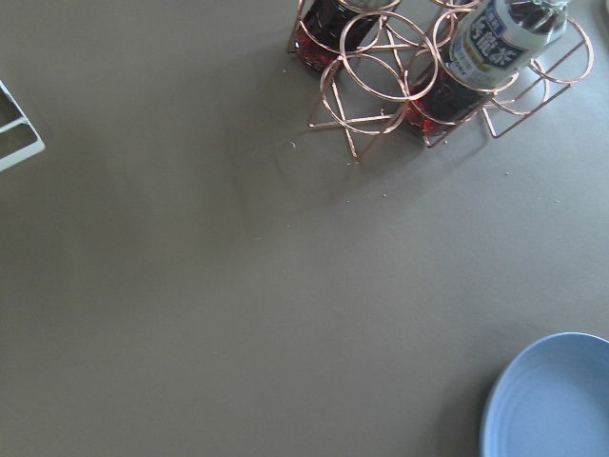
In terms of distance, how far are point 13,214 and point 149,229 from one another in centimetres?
10.8

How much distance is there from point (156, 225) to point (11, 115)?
0.522 ft

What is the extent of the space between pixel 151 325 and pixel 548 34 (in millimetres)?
380

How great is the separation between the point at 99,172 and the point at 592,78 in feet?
1.99

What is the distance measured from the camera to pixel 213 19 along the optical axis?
1.518 feet

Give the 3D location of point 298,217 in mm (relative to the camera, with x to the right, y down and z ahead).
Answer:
(-6, -13, 425)

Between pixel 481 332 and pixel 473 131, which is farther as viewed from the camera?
pixel 473 131

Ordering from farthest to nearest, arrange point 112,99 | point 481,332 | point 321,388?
point 481,332 → point 112,99 → point 321,388

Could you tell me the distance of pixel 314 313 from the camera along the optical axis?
403 mm

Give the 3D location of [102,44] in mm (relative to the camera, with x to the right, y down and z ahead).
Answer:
(-195, -180, 425)

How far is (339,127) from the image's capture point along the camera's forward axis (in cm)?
46.5

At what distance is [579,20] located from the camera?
0.60 meters

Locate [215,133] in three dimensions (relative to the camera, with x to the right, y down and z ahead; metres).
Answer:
(-0.087, -0.094, 0.429)

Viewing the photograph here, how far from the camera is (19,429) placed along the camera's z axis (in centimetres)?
32.5

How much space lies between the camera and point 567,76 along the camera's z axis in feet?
1.85

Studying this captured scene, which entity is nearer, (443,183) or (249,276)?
(249,276)

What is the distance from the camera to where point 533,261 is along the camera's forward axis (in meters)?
0.48

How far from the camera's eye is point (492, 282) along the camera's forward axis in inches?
18.08

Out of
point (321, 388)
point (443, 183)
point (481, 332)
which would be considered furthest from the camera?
point (443, 183)

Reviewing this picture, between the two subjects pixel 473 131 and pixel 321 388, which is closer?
pixel 321 388

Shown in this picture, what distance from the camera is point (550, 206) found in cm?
50.4

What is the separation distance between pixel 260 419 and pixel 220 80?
0.32m

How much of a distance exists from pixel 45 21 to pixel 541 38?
1.424ft
